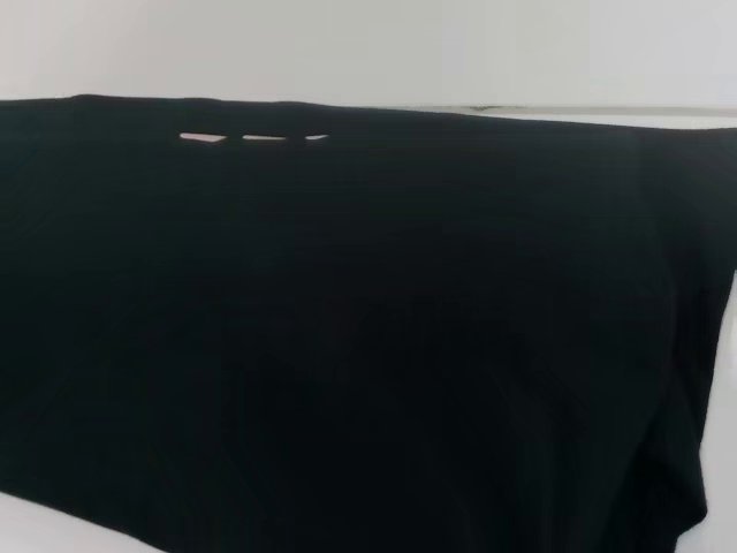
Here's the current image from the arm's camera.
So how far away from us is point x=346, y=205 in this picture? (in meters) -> 0.355
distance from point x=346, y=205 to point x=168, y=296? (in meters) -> 0.101
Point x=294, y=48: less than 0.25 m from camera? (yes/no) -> No.
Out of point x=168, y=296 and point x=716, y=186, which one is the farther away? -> point x=168, y=296
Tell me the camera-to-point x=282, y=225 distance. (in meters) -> 0.360
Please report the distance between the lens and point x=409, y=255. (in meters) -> 0.325
